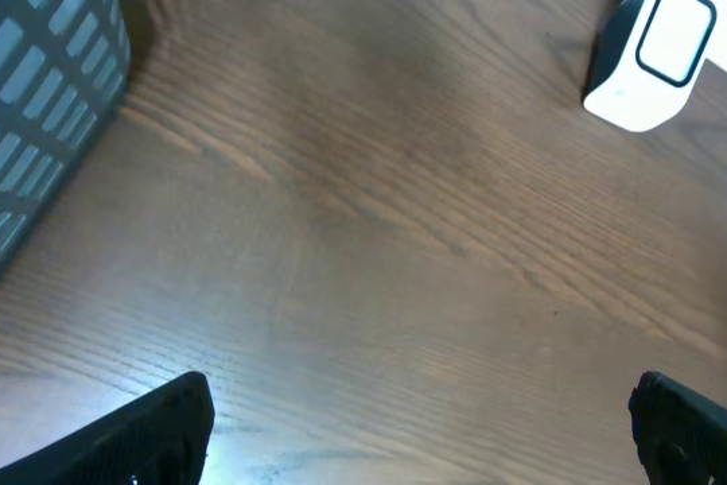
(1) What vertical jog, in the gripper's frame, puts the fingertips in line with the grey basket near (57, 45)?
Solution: Up by 2.6in
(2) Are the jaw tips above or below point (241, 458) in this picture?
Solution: Above
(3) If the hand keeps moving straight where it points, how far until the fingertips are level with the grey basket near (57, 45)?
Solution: Roughly 5.9in
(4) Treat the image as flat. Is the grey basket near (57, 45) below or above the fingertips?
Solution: Above
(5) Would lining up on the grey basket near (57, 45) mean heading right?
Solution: Nope
